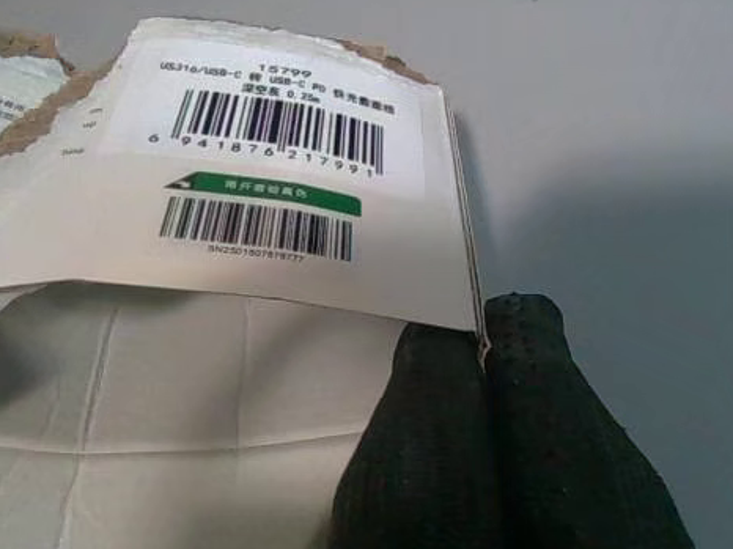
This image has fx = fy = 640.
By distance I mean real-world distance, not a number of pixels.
the spot at pixel x=378, y=95 / the spot at pixel x=615, y=142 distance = 45 mm
lens-to-spot at pixel x=615, y=142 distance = 118 mm
the spot at pixel x=537, y=471 distance to camera = 60 mm
